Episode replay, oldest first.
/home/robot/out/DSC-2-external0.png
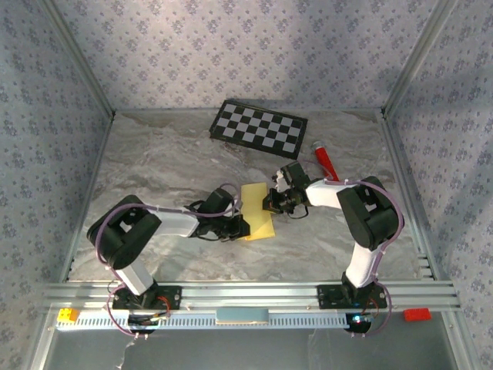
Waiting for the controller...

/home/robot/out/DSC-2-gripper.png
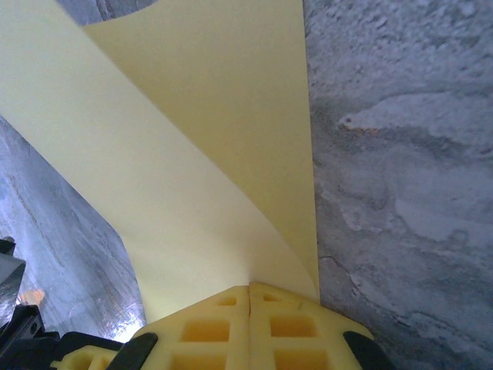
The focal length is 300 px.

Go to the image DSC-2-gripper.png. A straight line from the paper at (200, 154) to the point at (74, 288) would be 8.1 inches long.
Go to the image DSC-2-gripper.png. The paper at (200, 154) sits 3.6 inches from the camera.
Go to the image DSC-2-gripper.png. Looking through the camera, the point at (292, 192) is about 2.9 inches away.
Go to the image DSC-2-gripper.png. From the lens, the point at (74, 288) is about 9.1 inches away.
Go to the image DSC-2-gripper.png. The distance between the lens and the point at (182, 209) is 4.2 inches.
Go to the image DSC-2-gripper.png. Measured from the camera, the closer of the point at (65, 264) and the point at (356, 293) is the point at (356, 293).
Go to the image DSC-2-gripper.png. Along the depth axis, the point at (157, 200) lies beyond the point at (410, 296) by 2.1 inches.
